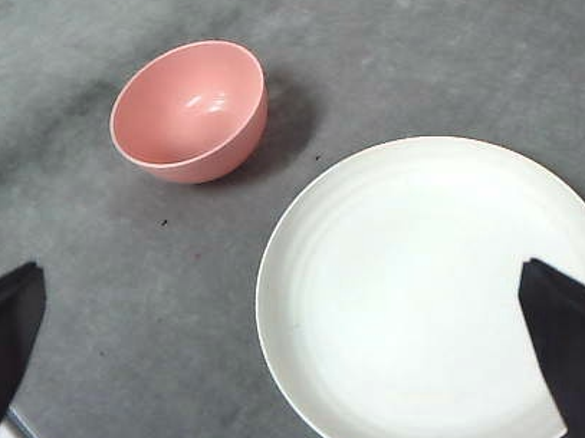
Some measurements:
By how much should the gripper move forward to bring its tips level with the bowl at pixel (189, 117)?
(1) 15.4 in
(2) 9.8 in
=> (1)
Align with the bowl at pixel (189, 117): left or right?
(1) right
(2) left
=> (2)
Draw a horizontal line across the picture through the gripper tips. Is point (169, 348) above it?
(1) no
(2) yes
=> (1)
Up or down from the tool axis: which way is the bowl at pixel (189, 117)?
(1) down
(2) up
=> (1)
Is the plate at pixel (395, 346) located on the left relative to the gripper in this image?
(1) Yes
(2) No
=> (2)
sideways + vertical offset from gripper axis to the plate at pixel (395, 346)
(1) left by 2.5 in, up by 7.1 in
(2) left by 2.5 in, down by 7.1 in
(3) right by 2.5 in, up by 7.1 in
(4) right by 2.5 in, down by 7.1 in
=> (4)
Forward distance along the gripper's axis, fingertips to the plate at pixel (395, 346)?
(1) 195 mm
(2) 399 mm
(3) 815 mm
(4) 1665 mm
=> (1)
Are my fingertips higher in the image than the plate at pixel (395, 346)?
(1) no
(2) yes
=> (2)
